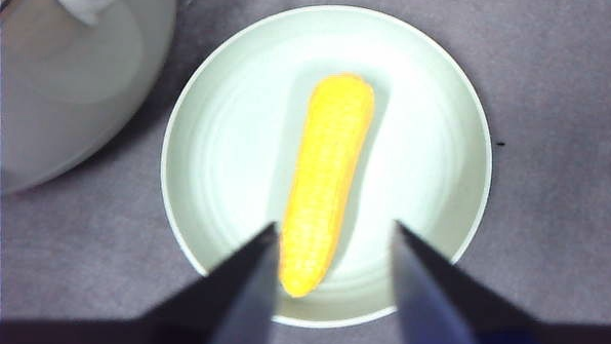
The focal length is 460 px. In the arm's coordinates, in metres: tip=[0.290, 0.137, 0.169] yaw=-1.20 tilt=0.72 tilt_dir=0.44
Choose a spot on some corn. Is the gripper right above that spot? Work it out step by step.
Corn: pixel (328, 181)
Spot straight below the gripper: (348, 273)
Error right in the image ≈ -0.010 m
Error up in the image ≈ 0.047 m
Image right, in the arm's axes = (cos(yaw), sin(yaw)) = (cos(-1.20), sin(-1.20)) = (0.362, -0.932)
Image up, in the arm's axes = (-sin(yaw), cos(yaw)) = (0.932, 0.362)
Move = error right * image right + error up * image up = -0.010 * (0.362, -0.932) + 0.047 * (0.932, 0.362) = (0.040, 0.026) m
New position = tip + move = (0.290, 0.137) + (0.040, 0.026) = (0.330, 0.163) m
Distance to move = sqrt(0.040^2 + 0.026^2) = 0.048 m
Lined up (within 0.02 m)? 0.048 >= 0.02, so no
